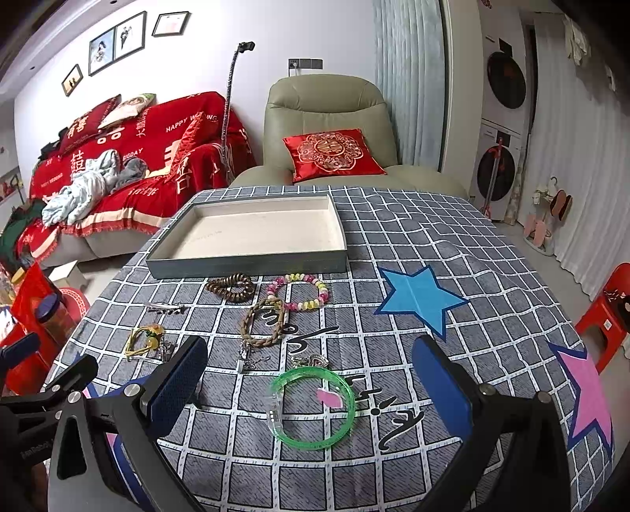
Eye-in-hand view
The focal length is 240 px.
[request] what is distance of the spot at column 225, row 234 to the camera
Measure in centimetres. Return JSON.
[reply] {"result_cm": 40.9}
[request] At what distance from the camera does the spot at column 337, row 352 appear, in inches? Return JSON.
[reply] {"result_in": 8.9}
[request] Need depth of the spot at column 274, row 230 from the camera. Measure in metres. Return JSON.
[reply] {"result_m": 0.415}
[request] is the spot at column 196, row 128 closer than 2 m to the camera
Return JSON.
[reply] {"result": true}
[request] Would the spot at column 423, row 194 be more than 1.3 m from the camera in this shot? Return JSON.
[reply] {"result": false}
